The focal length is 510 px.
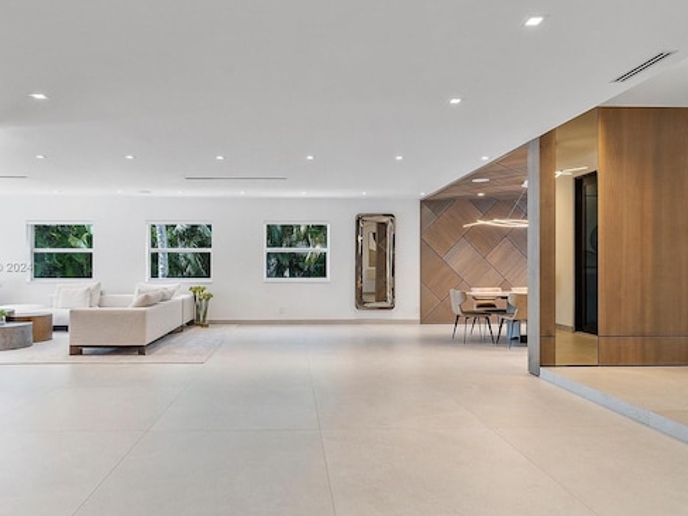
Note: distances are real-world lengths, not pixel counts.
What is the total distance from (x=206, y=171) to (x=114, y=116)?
114 inches

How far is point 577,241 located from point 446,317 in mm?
3914

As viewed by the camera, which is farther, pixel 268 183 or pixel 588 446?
pixel 268 183

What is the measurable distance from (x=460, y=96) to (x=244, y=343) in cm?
545

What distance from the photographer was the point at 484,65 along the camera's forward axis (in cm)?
372

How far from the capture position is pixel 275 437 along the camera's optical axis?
3618 mm

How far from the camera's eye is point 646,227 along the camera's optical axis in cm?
603

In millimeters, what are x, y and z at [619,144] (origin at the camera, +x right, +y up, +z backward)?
(3101, 1283, -6030)

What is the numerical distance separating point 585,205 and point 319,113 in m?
4.89

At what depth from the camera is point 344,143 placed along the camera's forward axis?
19.8 feet

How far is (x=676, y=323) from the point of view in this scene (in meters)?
6.07

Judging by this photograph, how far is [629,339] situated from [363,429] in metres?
3.80

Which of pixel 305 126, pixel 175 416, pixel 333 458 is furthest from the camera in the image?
pixel 305 126

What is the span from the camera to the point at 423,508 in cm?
259

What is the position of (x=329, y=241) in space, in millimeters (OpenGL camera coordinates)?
(-350, 357, -11206)

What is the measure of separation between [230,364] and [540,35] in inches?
197

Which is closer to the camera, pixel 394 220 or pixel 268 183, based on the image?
pixel 268 183

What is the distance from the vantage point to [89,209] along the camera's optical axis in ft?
34.6

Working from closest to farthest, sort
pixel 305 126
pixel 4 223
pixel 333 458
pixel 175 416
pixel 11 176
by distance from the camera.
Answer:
pixel 333 458, pixel 175 416, pixel 305 126, pixel 11 176, pixel 4 223

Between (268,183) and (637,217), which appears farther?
(268,183)

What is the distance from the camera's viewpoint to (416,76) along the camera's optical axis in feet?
12.8

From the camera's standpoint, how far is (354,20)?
2982 millimetres

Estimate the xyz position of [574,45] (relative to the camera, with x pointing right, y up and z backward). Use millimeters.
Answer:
(1476, 1369, -3425)
